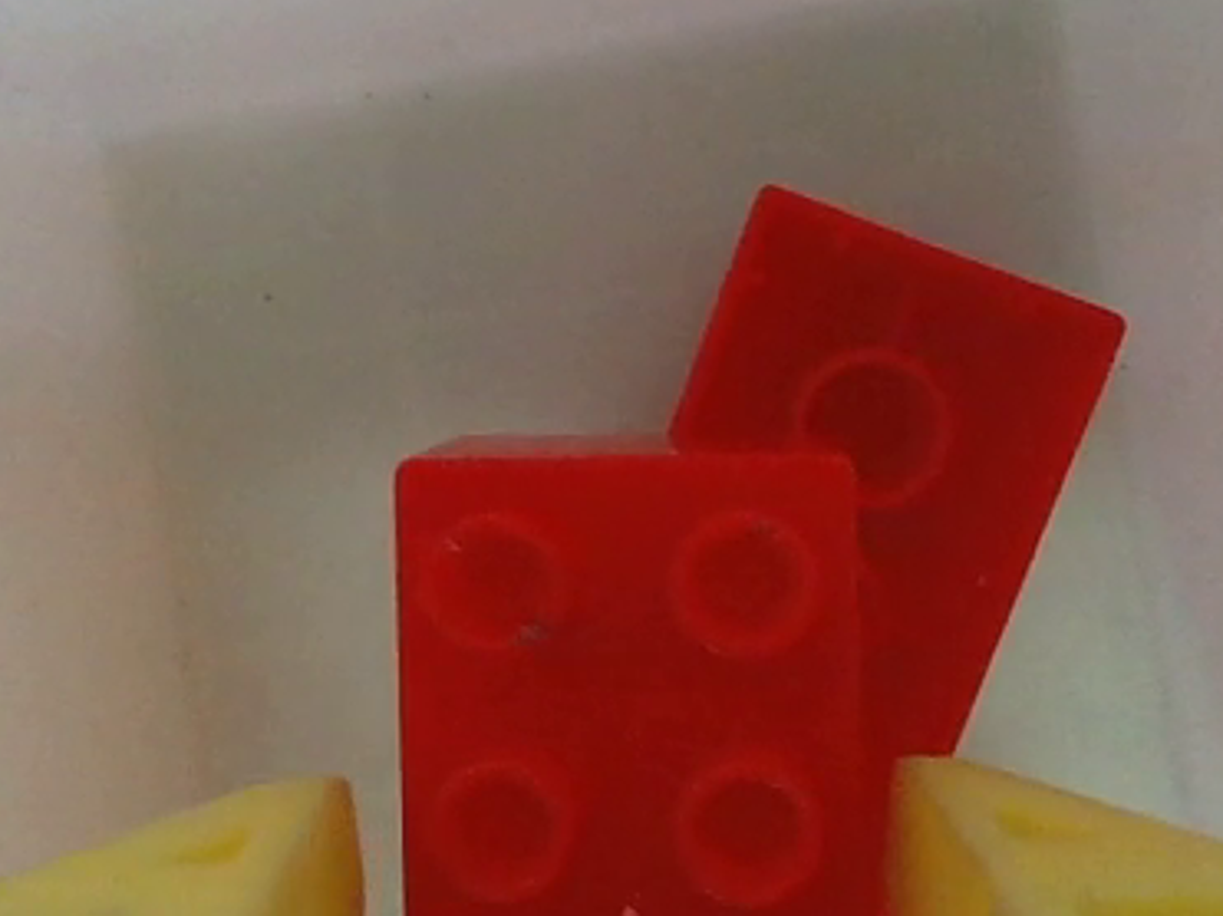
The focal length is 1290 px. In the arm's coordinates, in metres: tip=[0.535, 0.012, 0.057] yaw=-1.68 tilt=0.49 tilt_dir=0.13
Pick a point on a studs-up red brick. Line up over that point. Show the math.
Studs-up red brick: at (627, 756)
Going straight down, the gripper lands at: (620, 827)
Gap right in the image ≈ 0.001 m
Gap up in the image ≈ 0.007 m
Image right, in the arm's axes = (cos(yaw), sin(yaw)) = (cos(-1.68), sin(-1.68)) = (-0.109, -0.994)
Image up, in the arm's axes = (-sin(yaw), cos(yaw)) = (0.994, -0.109)
Move = gap right × image right + gap up × image up = 0.001 × (-0.109, -0.994) + 0.007 × (0.994, -0.109) = (0.007, -0.002) m
Target = tip + move = (0.535, 0.012) + (0.007, -0.002) = (0.542, 0.010) m
Distance to move = √(0.007² + (-0.002)²) = 0.007 m
Lined up before moving (within 0.02 m)? 0.007 < 0.02, so yes
